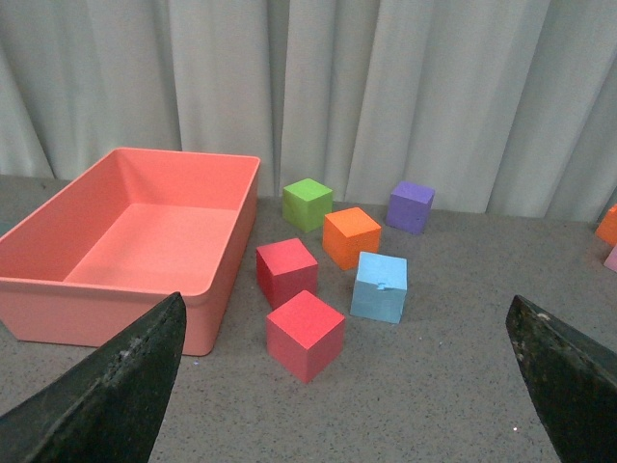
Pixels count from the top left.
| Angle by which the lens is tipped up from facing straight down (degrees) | 57 |
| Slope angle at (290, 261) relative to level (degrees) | 0 |
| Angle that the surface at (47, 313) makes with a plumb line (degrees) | 6 |
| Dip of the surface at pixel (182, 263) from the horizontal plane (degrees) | 0 |
